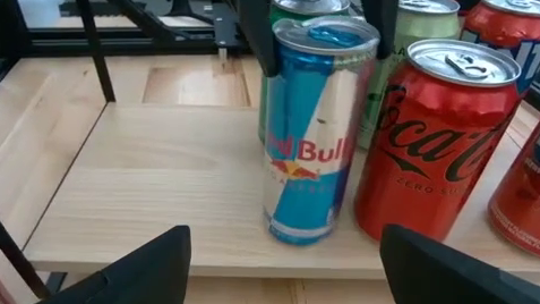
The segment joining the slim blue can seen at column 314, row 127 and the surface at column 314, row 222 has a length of 73 mm.
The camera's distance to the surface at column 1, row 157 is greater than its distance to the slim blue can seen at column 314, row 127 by 175 mm.
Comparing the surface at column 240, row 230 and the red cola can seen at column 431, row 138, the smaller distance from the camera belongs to the red cola can seen at column 431, row 138.
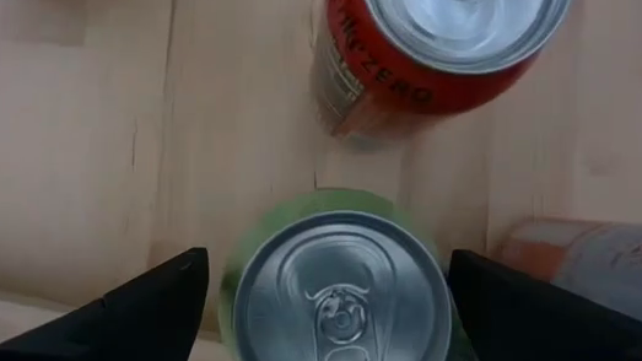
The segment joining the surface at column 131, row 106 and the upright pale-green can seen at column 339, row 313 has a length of 174 mm.
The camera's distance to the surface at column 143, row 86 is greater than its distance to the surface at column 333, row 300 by 115 mm.
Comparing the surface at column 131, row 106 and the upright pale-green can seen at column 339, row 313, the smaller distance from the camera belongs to the upright pale-green can seen at column 339, row 313.
